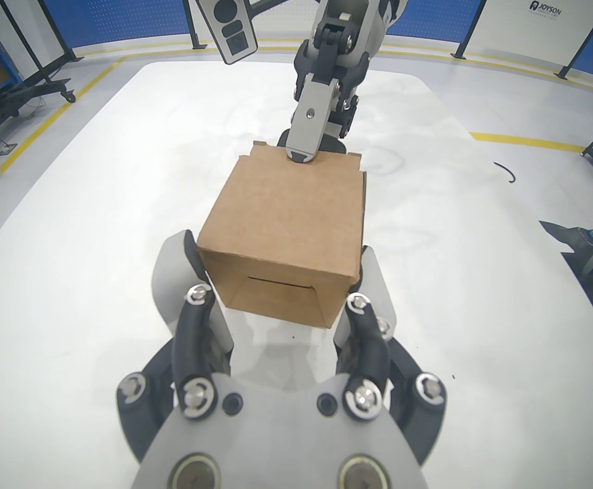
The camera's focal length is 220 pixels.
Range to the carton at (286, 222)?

11.6cm.

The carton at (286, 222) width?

8.1cm.

